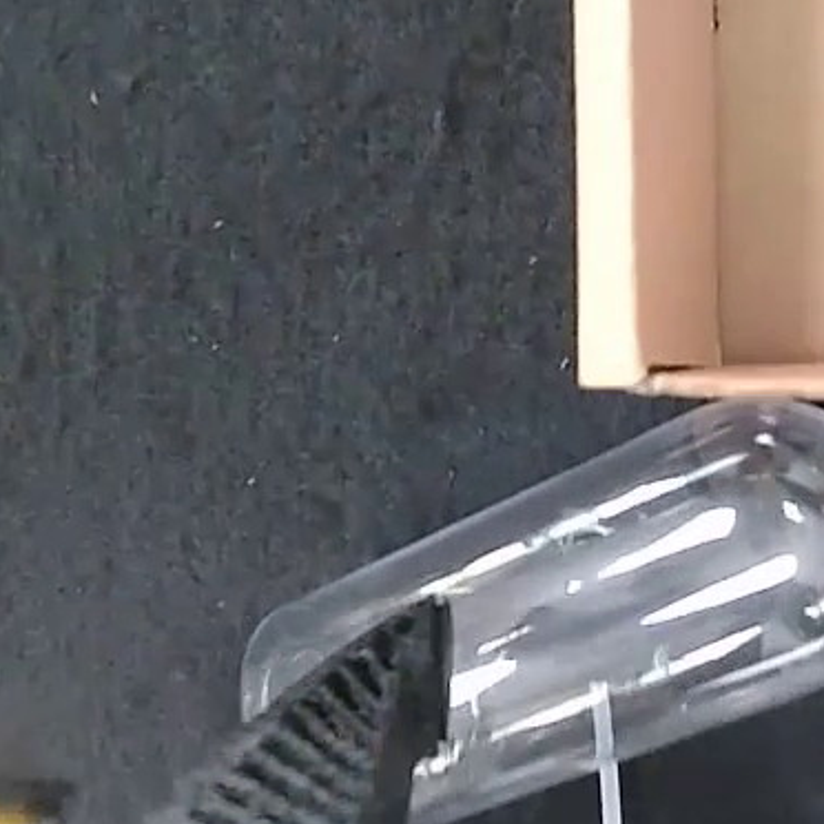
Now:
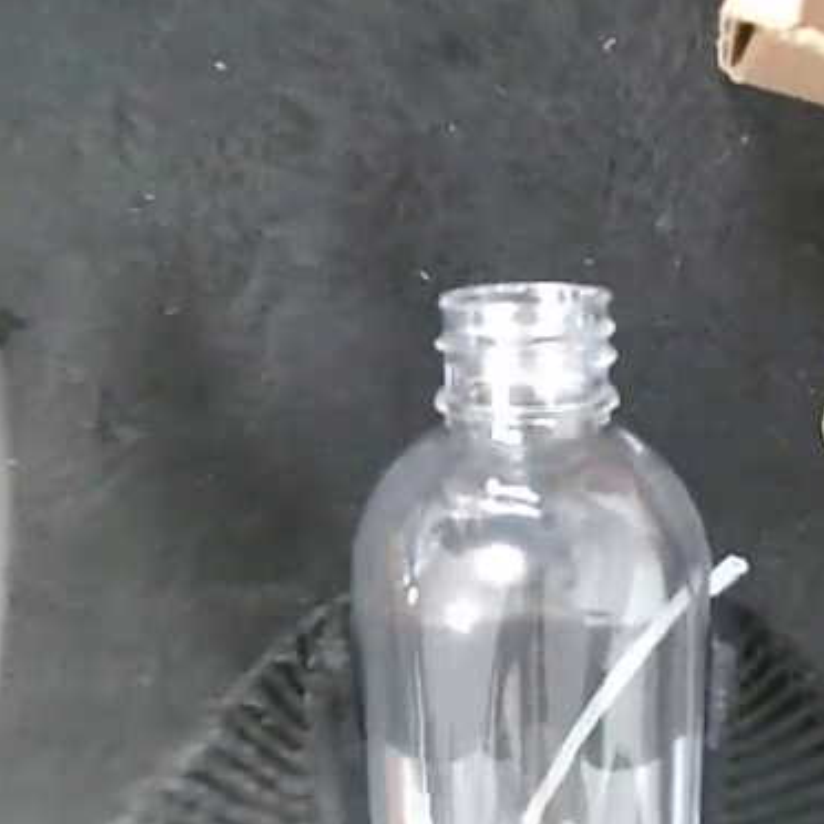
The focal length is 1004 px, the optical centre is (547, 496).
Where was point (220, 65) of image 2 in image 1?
[251, 481]
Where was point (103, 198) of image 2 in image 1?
[186, 616]
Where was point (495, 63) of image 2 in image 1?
[472, 410]
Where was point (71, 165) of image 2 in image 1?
[157, 594]
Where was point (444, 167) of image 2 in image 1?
[454, 511]
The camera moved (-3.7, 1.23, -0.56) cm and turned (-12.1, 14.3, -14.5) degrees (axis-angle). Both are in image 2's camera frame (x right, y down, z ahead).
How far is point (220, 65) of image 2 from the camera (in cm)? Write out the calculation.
Match in image 1: (251, 481)
Lens distortion: small
Corrected for the turn = (251, 481) rotated by (12.1, -14.3, 14.5) degrees = (-20, 130)
Shift in x = -20 − 220 = -240 px
Pixels from centre = -20 − 547 = -567 px
Depth = (focal length × move right − pixels from centre × move ahead) ÷ shift = (1004 × (-3.7) − (-567) × (-0.56)) ÷ (-240) = (-3714.8 − 317.52) ÷ (-240) = -4032.32 ÷ (-240) = 16.8 cm
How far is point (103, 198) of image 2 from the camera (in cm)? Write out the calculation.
Match in image 1: (186, 616)
Lens distortion: small
Corrected for the turn = (186, 616) rotated by (12.1, -14.3, 14.5) degrees = (-128, 263)
Shift in x = -128 − 103 = -231 px
Pixels from centre = -128 − 547 = -675 px
Depth = (focal length × move right − pixels from centre × move ahead) ÷ shift = (1004 × (-3.7) − (-675) × (-0.56)) ÷ (-231) = (-3714.8 − 378) ÷ (-231) = -4092.8 ÷ (-231) = 17.7 cm
